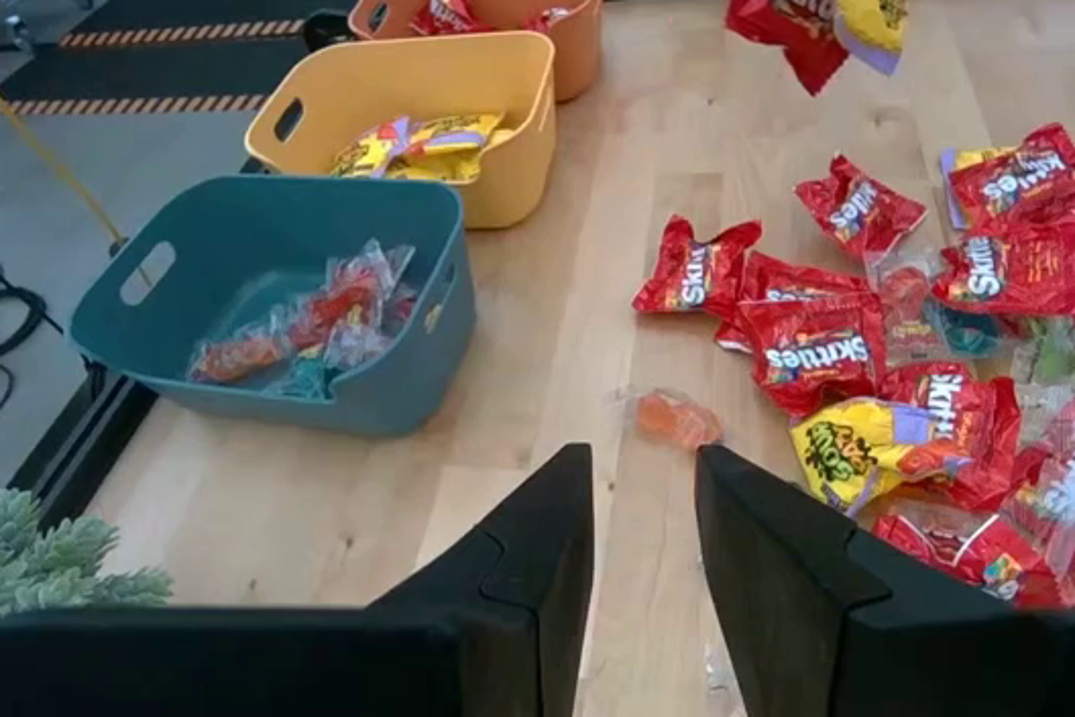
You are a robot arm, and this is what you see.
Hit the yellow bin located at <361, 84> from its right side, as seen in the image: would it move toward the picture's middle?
no
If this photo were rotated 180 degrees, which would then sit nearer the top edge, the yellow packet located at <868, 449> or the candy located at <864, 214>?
the yellow packet
